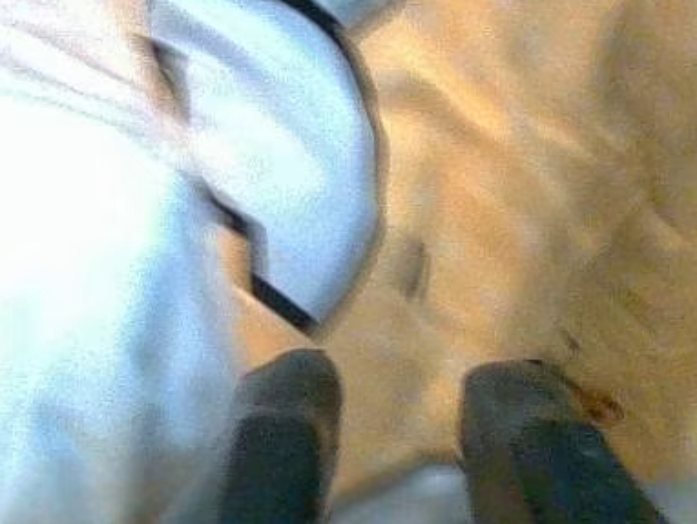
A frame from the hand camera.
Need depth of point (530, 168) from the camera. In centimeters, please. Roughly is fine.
28 cm or so.

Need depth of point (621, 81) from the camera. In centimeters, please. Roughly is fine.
29 cm or so.

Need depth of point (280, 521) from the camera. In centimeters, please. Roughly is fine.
6 cm or so.

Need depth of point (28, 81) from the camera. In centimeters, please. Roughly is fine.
26 cm or so.

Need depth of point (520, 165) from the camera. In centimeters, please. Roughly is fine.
28 cm or so.

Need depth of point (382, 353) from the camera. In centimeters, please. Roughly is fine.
25 cm or so.

